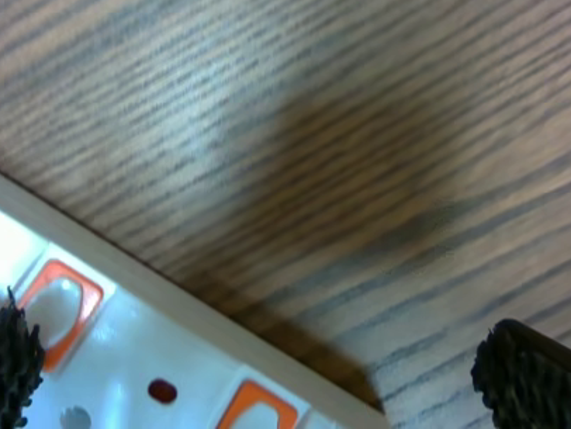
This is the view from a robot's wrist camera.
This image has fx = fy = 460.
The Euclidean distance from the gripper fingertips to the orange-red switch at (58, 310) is 4.9 cm.
